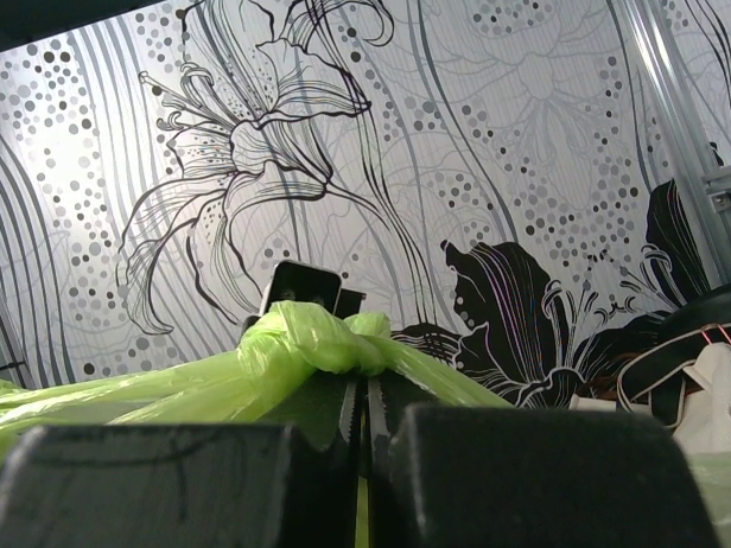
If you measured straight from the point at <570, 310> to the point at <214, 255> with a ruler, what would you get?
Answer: approx 21.6 inches
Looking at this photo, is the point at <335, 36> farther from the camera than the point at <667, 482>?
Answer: yes
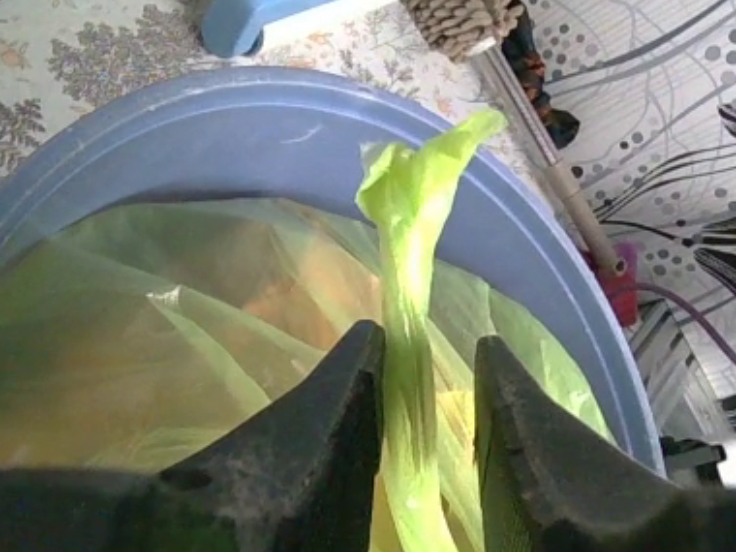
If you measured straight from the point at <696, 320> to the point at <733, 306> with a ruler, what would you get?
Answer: approx 2.1 inches
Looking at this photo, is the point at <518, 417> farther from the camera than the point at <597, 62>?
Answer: no
